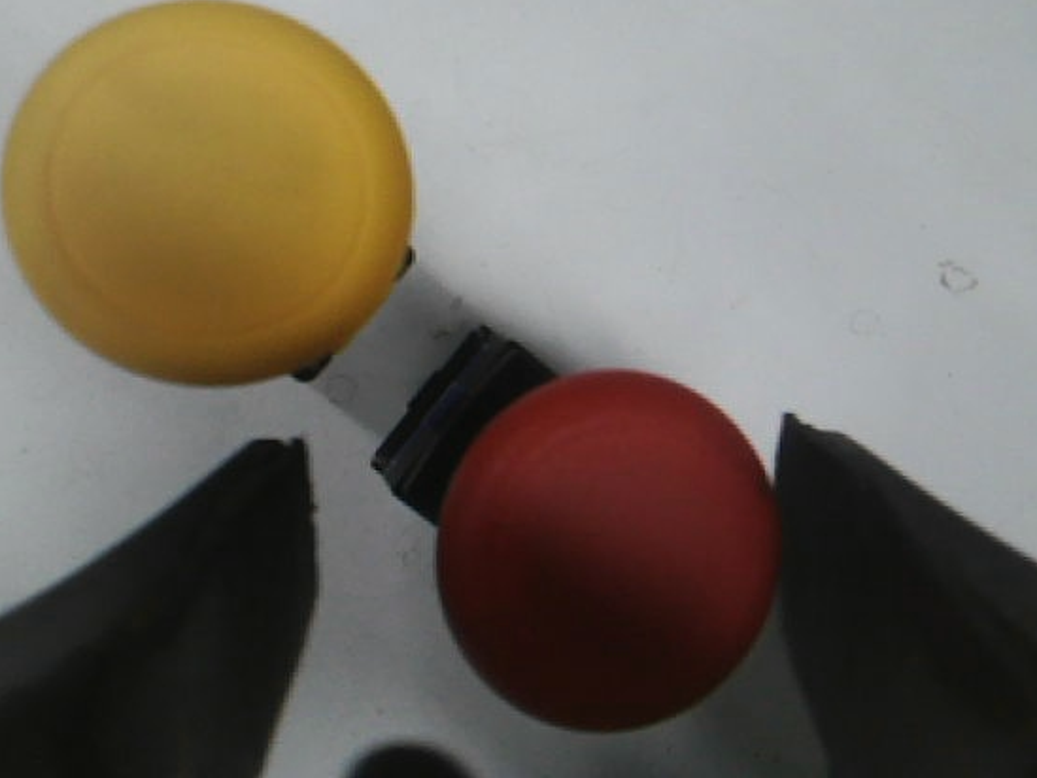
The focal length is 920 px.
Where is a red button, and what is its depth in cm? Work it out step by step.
Location: (609, 561)
Endpoints: (607, 372), (607, 729)
Apparent size = 729 - 372 = 357 px
Physical size ~ 3.7 cm
Depth = focal length * physical size / apparent size = 920 * 3.7 / 357 = 9.5 cm
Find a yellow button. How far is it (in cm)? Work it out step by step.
Location: (210, 206)
Endpoints: (207, 0), (207, 382)
Apparent size = 382 - 0 = 382 px
Physical size ~ 3.7 cm
Depth = focal length * physical size / apparent size = 920 * 3.7 / 382 = 8.9 cm
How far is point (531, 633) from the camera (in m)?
0.096
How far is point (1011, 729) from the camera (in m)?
0.072
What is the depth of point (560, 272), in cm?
17.6
